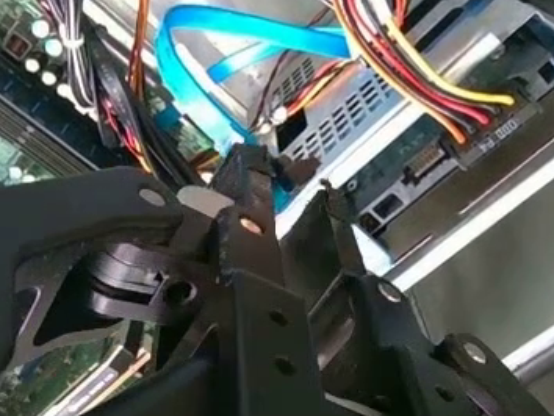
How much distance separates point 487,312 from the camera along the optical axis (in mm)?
252

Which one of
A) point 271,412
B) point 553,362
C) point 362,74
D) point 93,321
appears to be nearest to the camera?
point 271,412

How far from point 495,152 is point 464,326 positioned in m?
0.102

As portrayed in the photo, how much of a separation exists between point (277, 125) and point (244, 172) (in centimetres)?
11.8

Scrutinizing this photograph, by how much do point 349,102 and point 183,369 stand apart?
6.12 inches

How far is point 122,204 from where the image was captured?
10.4 cm

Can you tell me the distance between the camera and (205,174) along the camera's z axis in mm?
268

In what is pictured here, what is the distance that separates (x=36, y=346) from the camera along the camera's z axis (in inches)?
3.63

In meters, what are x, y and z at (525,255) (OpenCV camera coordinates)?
(0.099, 0.019, 0.254)

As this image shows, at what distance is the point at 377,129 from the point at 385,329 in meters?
0.084

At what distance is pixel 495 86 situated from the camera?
17.3cm

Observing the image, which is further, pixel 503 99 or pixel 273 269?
pixel 503 99

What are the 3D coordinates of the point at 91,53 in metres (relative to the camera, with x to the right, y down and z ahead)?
(-0.072, -0.059, 0.238)

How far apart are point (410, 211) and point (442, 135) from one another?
0.079 ft

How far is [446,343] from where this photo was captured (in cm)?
11.7

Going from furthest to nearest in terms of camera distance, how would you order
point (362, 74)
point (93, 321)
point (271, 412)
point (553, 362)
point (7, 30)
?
point (7, 30) → point (362, 74) → point (553, 362) → point (93, 321) → point (271, 412)

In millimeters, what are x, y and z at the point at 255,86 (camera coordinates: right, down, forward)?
(-11, -61, 317)

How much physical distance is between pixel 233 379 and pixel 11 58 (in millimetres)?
261

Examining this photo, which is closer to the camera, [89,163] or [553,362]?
[553,362]

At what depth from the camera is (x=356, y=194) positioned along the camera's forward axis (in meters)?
0.188

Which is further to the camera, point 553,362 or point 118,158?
point 118,158

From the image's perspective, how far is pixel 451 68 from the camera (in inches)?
6.78

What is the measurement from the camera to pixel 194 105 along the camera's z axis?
161 mm
